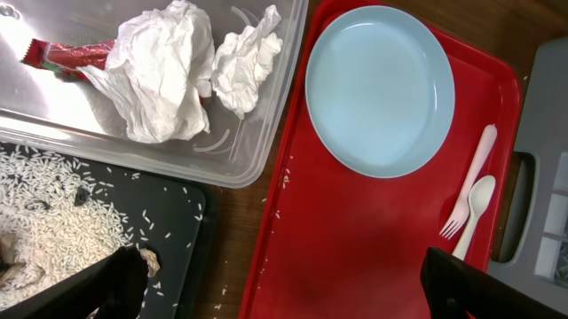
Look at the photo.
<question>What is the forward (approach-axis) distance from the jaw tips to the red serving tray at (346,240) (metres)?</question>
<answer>0.178</answer>
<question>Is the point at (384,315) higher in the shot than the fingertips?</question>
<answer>no</answer>
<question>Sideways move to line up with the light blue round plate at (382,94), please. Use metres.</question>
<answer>right by 0.111</answer>
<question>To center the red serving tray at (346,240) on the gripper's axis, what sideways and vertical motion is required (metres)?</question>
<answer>right by 0.069 / down by 0.149</answer>
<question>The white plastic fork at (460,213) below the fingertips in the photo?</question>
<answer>no</answer>
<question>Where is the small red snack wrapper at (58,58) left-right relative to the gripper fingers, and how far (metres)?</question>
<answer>left by 0.178</answer>
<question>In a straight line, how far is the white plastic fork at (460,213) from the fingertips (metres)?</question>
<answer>0.336</answer>
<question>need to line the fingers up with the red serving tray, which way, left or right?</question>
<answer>right</answer>
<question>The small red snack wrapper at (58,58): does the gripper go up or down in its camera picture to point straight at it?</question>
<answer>up</answer>
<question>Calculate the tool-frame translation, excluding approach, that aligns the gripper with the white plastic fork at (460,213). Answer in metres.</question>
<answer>right by 0.216 / down by 0.140</answer>
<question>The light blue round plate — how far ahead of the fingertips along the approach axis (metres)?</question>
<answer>0.258</answer>
